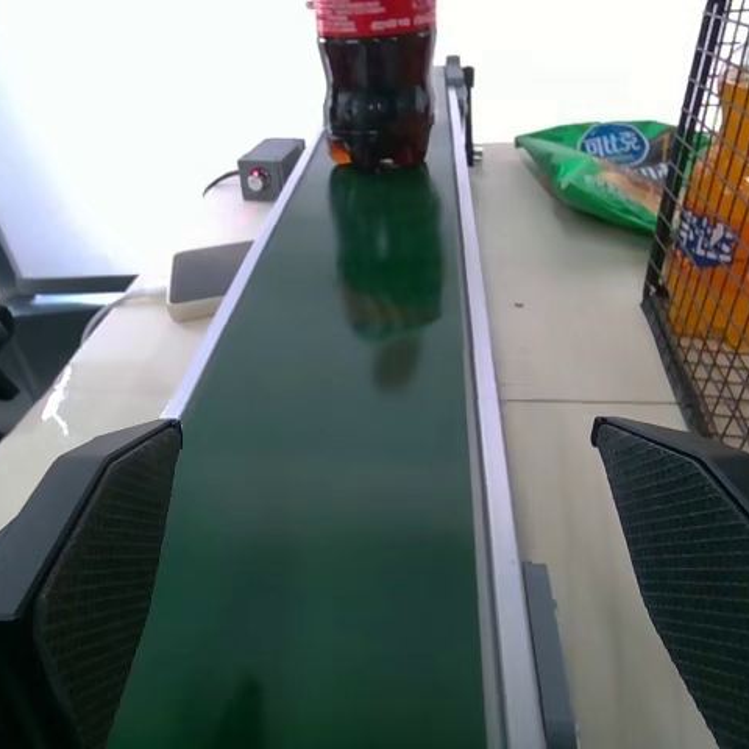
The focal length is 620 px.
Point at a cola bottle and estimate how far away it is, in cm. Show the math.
Position in the image: (373, 77)
Edge pixels: (326, 83), (429, 83)
Span in pixels = 429 − 326 = 103 px
True span ≈ 5.7 cm
Distance = focal length × true span ÷ span in pixels = 620 × 5.7 ÷ 103 = 34.3 cm
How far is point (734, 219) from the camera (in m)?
0.259
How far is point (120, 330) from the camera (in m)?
0.383
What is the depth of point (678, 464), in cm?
8.0
